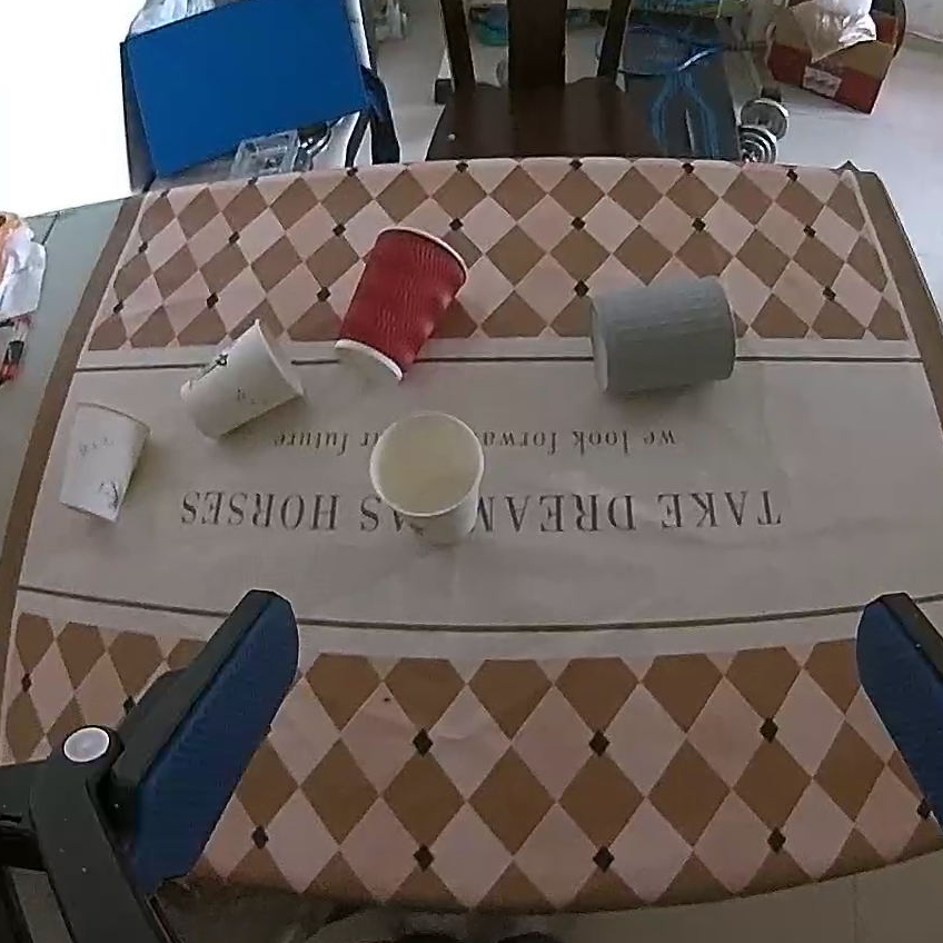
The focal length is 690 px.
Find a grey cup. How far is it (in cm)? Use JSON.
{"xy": [662, 335], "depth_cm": 51.3}
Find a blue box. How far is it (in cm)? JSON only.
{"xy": [248, 77], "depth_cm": 106.8}
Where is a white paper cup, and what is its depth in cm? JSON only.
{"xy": [432, 474], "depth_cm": 44.2}
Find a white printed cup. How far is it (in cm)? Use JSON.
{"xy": [242, 383], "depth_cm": 50.1}
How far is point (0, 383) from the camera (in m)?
0.556
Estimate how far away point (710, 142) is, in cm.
166.3
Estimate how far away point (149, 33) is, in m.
0.954
